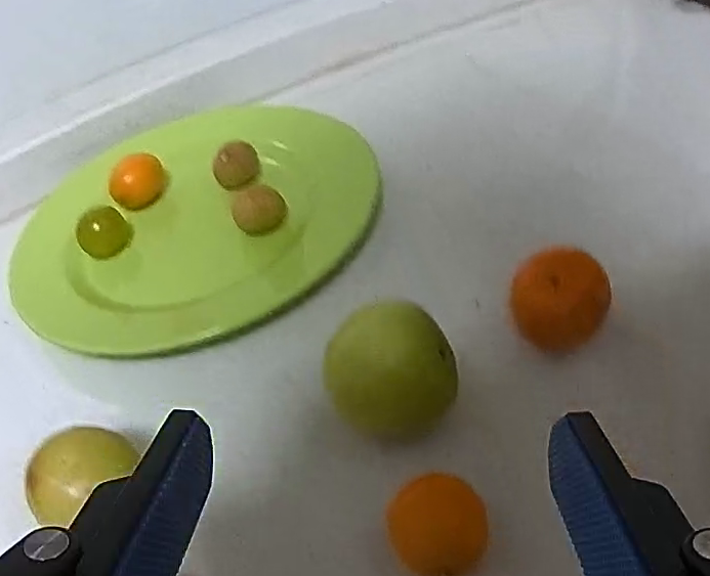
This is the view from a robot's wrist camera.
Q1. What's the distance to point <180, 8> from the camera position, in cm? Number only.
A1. 41.2

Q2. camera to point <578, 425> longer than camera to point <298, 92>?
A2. No

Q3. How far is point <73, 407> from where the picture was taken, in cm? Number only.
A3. 26.9

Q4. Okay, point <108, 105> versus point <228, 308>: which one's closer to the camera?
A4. point <228, 308>

